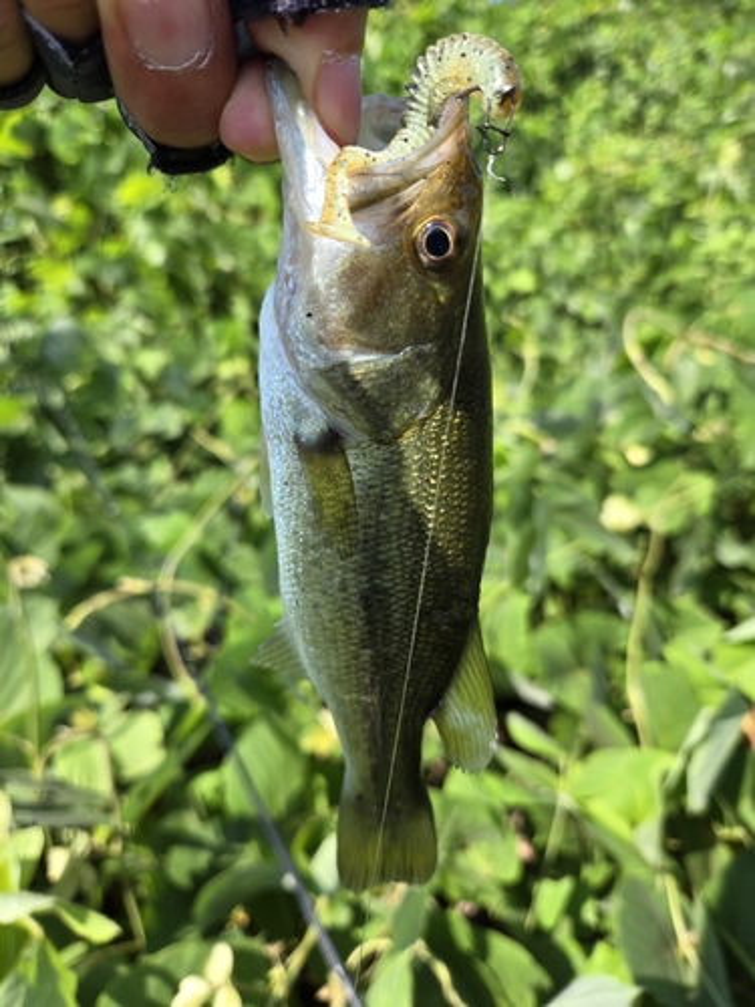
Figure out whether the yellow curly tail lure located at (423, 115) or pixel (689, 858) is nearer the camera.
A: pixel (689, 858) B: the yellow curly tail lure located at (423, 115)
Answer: B
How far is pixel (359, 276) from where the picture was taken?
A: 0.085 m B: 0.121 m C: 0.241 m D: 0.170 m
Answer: C
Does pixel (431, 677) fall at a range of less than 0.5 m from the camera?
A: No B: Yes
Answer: B
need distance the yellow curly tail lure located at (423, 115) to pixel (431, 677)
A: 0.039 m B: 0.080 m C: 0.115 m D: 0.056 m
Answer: C
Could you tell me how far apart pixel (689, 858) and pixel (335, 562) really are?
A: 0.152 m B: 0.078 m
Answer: A
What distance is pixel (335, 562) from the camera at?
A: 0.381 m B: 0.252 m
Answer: B
